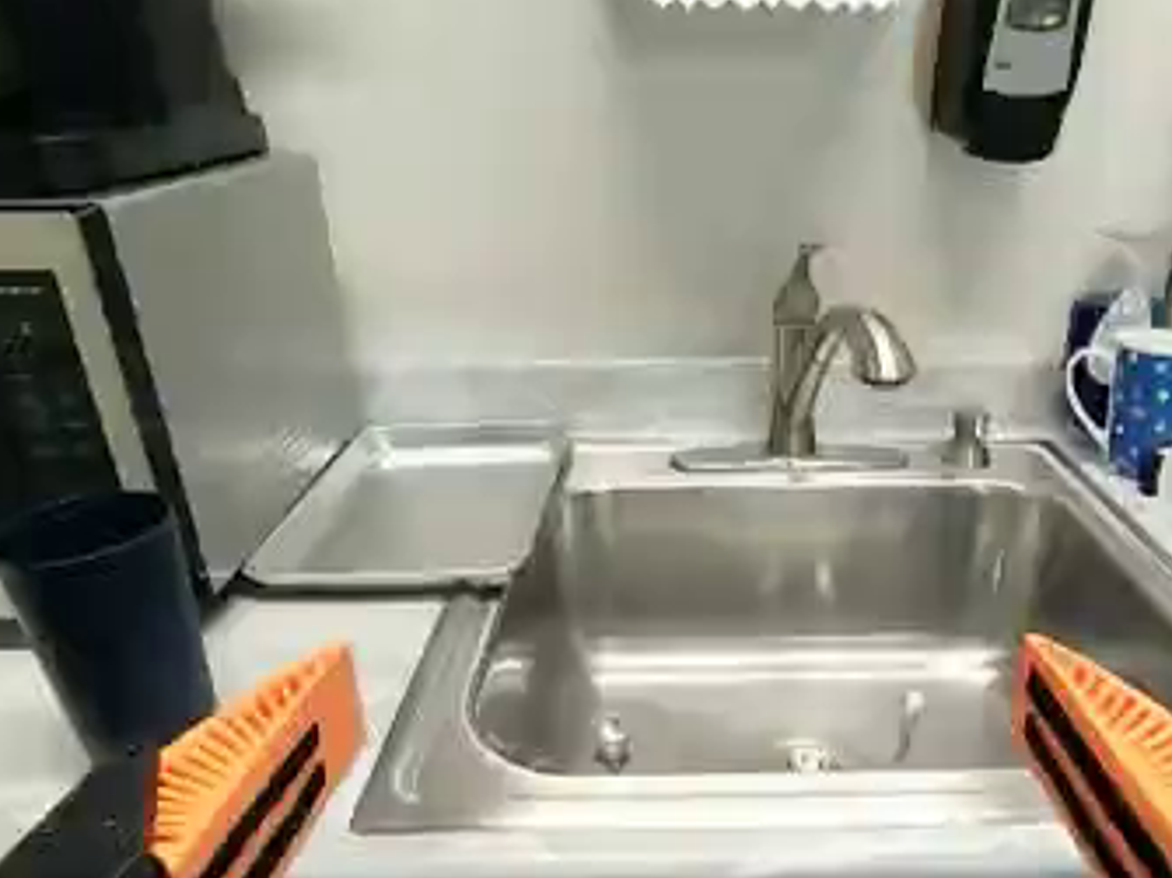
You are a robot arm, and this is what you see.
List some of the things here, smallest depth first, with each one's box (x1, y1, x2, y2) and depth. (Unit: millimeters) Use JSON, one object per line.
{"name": "metal faucet", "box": [672, 245, 917, 472], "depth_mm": 815}
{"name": "metal tray", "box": [245, 427, 570, 595], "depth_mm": 817}
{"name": "soap dispenser", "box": [766, 241, 822, 406], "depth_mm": 834}

